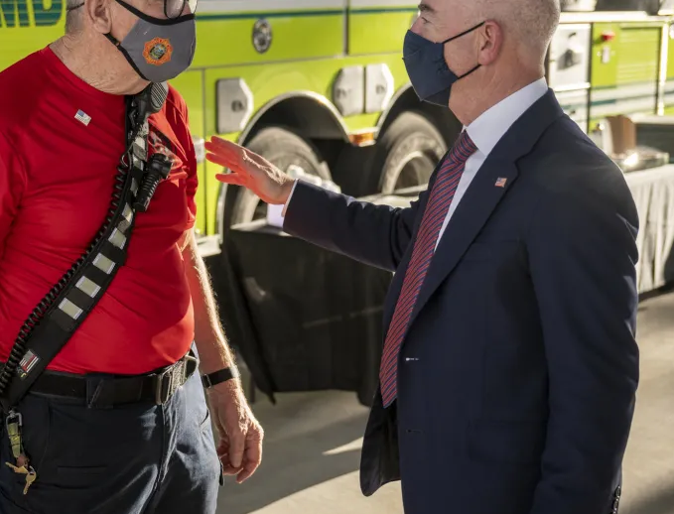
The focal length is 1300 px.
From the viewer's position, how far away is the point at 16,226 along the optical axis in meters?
2.38

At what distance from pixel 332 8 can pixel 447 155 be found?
480 cm

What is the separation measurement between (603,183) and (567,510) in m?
0.54

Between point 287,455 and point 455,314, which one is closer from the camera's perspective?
point 455,314

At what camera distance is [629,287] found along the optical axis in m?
2.21

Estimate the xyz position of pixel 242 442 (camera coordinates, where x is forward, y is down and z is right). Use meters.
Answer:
(2.92, 0.41, -0.21)

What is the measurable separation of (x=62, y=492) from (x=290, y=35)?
4.71 meters

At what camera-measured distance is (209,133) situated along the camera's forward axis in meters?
6.33

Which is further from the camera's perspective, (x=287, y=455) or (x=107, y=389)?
(x=287, y=455)

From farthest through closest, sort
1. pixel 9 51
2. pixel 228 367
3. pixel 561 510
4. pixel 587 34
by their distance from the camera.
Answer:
pixel 587 34 → pixel 9 51 → pixel 228 367 → pixel 561 510

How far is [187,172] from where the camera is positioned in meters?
2.68

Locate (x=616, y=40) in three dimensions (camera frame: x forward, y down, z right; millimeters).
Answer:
(9547, -1569, 2014)

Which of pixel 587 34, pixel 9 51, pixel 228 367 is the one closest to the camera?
pixel 228 367

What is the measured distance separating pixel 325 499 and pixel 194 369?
234 cm

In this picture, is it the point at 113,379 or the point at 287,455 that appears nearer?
the point at 113,379

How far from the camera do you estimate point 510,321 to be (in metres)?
2.23

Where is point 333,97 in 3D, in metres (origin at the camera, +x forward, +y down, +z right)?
(7.19, -0.88, -0.02)

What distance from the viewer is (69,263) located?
240 centimetres

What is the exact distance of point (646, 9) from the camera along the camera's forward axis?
33.7ft

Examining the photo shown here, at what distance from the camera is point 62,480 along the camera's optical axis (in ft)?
7.87

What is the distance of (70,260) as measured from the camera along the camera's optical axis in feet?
7.87

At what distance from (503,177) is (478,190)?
5 centimetres

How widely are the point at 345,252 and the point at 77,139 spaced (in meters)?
0.71
